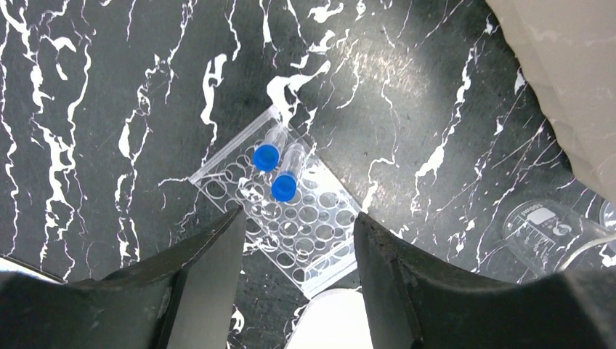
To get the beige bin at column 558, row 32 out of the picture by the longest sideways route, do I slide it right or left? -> Left
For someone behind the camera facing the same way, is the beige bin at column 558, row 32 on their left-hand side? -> No
